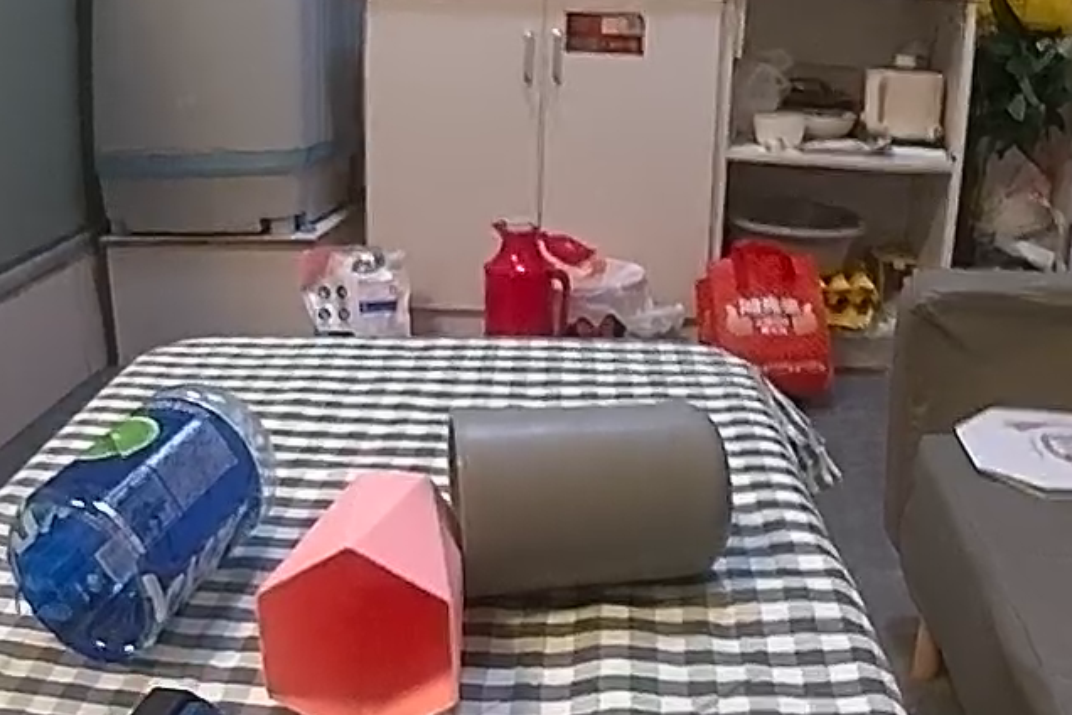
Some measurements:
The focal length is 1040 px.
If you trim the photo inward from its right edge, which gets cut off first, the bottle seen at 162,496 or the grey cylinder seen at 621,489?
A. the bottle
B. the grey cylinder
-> B
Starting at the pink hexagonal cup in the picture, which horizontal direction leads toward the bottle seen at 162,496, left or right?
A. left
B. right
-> A
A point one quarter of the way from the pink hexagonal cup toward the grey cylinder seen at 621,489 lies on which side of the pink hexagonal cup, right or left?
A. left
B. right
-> B
